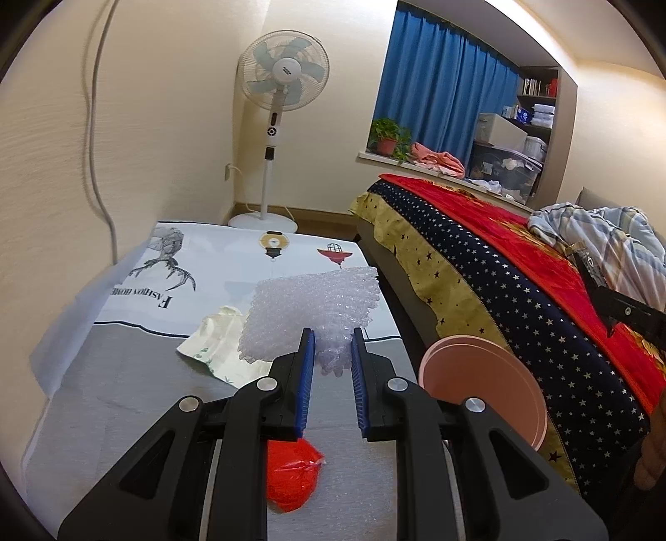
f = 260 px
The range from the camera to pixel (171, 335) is 11 in.
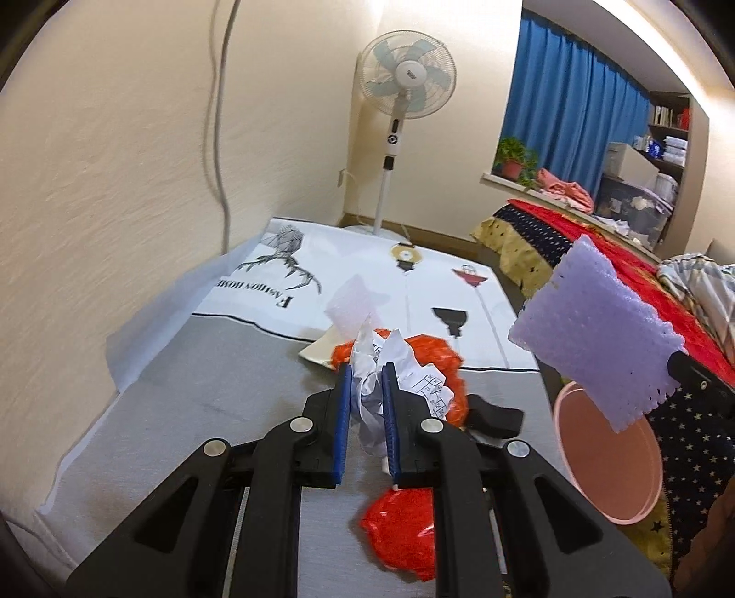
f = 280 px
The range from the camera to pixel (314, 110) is 25 in.
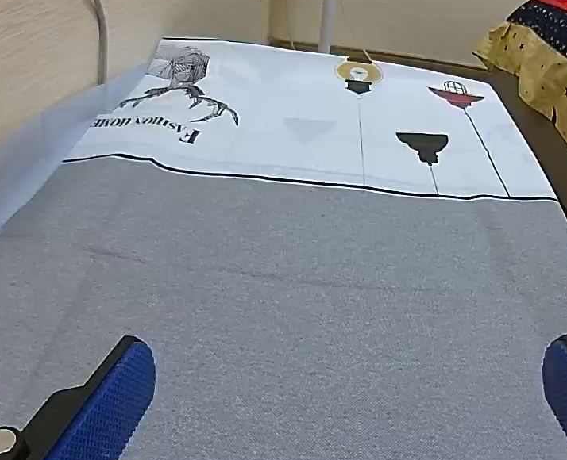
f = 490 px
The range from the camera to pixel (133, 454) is 8 in.
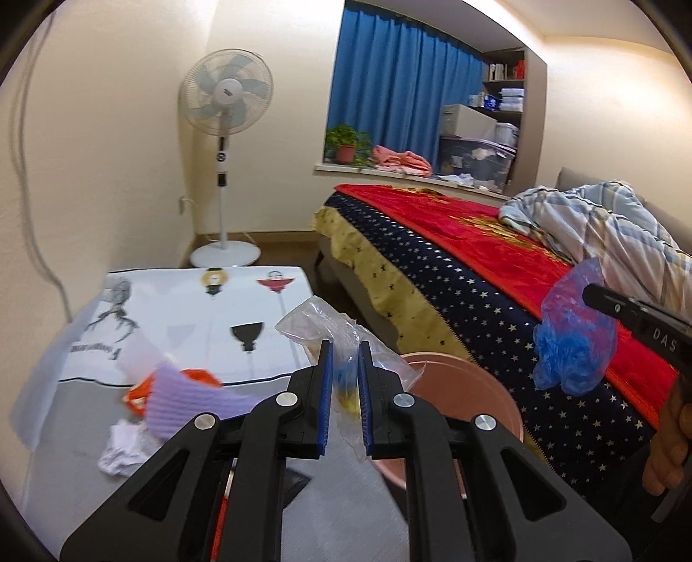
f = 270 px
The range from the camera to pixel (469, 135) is 78 in.
